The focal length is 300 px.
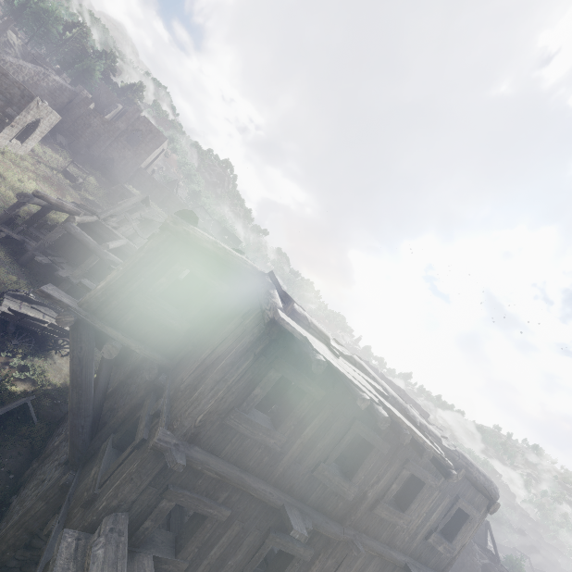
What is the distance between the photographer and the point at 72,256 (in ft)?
61.5

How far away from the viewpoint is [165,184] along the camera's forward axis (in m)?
75.5

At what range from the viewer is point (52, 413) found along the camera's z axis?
1103 cm

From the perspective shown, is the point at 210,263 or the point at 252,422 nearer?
the point at 252,422

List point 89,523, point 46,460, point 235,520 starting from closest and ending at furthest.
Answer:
point 89,523 < point 235,520 < point 46,460

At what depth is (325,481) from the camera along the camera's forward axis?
609 cm

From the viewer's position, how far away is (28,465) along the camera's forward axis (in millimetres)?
9159

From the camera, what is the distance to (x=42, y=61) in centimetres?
4346

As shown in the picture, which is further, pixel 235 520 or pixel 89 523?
pixel 235 520

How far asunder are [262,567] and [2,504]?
23.4ft

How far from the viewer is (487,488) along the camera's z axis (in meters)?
8.08

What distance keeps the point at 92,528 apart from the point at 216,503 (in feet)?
6.21

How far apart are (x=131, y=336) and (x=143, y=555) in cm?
382

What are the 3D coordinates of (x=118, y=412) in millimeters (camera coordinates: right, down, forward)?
(-3785, 2863, 6726)

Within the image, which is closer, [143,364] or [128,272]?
[128,272]

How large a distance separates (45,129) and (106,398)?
1331 inches

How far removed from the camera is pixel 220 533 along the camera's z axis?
5494 mm

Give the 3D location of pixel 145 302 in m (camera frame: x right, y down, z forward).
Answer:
(-3.01, 0.35, 6.37)

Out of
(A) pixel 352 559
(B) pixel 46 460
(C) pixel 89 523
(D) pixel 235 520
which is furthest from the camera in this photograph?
(B) pixel 46 460

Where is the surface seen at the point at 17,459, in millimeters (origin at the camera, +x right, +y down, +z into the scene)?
(-8154, 5265, 9029)

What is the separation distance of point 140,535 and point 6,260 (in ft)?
53.8

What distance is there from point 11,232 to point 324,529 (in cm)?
2003

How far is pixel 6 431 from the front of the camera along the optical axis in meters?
9.40
